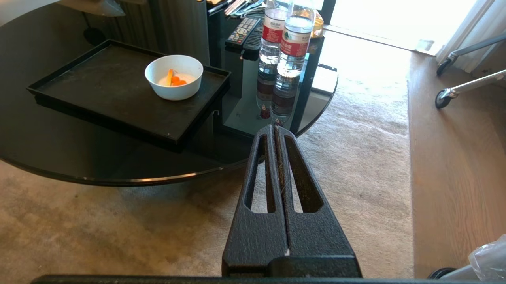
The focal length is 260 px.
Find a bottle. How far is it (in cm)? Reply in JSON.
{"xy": [299, 23], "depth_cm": 54.9}
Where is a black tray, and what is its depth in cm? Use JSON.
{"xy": [97, 89], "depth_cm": 55.6}
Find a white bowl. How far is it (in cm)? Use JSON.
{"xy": [182, 63], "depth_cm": 58.9}
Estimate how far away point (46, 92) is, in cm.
53.8
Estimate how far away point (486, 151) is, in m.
1.148
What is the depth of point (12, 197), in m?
0.832
